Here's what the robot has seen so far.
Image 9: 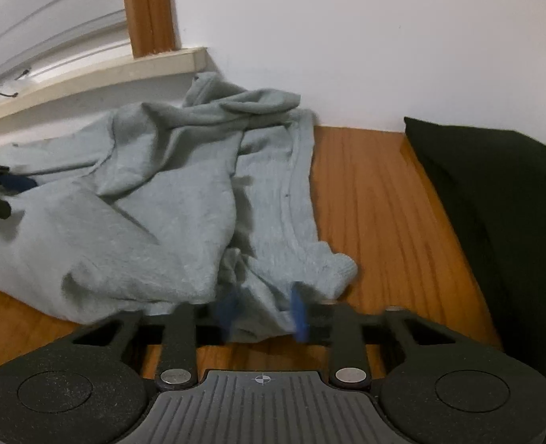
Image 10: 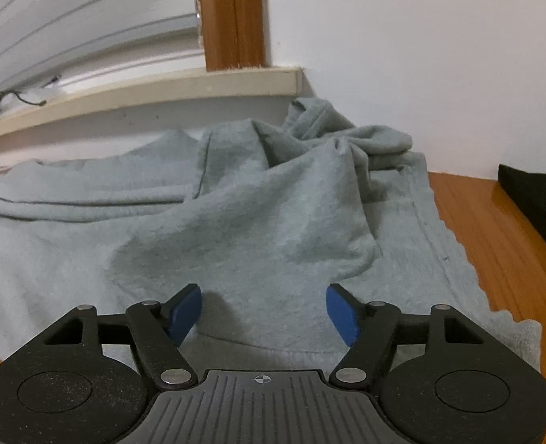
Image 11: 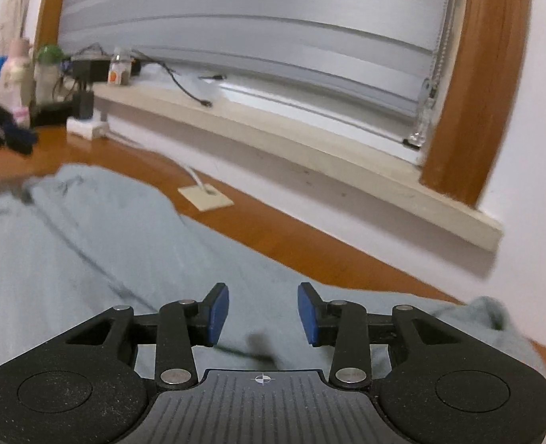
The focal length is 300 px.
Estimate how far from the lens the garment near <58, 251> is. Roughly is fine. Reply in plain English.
232 mm from the camera.
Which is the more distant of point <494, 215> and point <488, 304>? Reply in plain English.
Point <494, 215>, by depth.
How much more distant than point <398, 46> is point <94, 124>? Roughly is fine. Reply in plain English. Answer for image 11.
It's 202 mm deeper.
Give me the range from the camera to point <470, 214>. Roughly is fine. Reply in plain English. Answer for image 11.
Point <470, 214> sits about 262 mm away.
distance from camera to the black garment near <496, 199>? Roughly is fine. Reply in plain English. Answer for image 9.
Depth: 211 mm.
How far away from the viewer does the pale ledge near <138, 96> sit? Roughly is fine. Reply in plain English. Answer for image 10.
About 321 mm.
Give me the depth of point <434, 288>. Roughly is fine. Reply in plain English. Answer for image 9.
Roughly 180 mm from the viewpoint.
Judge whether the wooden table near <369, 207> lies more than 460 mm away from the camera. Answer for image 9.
No
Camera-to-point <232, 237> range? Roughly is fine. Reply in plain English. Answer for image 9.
Point <232, 237> sits about 206 mm away.
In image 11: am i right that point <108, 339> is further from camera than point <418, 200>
No
